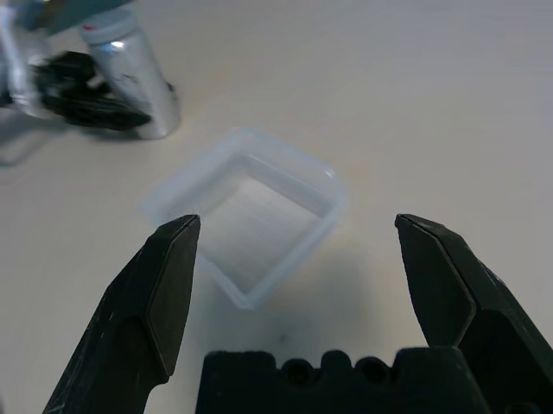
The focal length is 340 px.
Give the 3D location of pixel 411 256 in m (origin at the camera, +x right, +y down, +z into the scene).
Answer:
(0.046, 0.016, 0.111)

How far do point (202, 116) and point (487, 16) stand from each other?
1.175 ft

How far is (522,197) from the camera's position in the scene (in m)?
0.22

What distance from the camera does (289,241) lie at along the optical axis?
238 millimetres

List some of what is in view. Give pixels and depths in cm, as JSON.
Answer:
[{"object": "box", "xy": [337, 185], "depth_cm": 26.5}]

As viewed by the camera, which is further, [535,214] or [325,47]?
[325,47]

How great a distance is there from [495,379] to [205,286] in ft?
0.57

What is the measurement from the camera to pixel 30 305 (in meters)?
0.23

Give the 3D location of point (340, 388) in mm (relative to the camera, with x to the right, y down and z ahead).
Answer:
(12, 30, 56)

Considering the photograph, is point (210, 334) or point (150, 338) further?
point (210, 334)

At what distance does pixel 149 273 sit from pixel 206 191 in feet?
0.67

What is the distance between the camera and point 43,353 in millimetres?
205

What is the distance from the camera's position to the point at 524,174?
0.773ft

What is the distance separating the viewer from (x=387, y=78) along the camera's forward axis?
0.35 metres

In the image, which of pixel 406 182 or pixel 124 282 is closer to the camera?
pixel 124 282

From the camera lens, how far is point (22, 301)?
0.23 metres

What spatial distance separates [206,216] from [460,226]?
18.0 cm

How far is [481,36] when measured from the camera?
37.3cm
